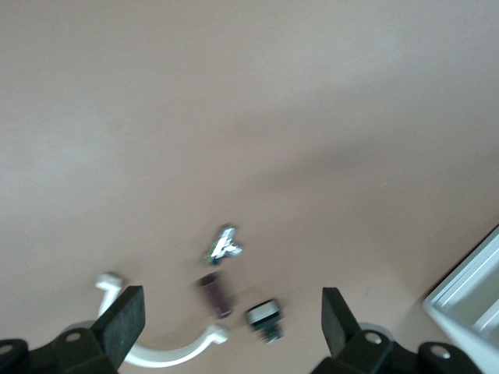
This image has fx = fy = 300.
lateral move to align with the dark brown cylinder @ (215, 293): left by 4.2 cm
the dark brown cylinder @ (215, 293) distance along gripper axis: 25.7 cm
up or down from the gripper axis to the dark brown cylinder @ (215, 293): down
